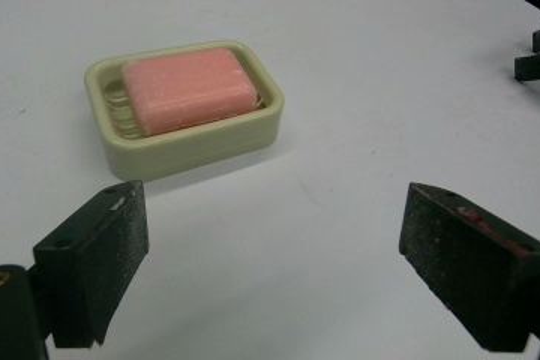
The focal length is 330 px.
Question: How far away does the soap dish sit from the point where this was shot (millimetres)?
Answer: 194mm

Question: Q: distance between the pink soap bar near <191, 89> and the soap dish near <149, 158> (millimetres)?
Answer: 49mm

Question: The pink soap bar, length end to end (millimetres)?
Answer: 74mm

